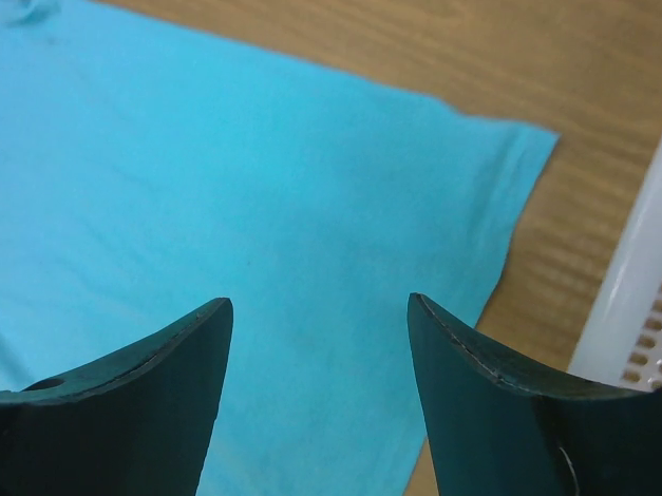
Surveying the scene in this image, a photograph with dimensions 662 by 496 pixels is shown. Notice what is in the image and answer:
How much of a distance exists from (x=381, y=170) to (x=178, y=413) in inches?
7.21

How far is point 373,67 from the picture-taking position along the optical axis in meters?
0.24

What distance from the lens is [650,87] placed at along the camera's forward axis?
201mm

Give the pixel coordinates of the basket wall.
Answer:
[638, 324]

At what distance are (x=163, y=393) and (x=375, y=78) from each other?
0.21 metres

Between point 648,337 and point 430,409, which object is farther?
point 648,337

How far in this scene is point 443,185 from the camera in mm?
236

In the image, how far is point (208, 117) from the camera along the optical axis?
0.921 feet

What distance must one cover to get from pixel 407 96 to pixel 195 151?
0.477 ft

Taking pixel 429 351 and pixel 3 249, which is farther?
pixel 3 249

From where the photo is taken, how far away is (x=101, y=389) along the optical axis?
0.07 meters

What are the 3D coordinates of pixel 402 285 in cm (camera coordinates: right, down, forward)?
(4.3, 2.2, 24.9)

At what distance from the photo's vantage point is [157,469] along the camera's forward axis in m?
0.09

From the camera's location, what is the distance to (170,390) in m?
0.09

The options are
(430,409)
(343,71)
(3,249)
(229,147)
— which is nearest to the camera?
(430,409)

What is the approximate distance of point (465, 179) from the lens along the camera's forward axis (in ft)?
0.76

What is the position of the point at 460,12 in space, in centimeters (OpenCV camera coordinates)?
(7.1, -12.9, 22.6)

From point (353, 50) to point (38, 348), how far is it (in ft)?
1.13
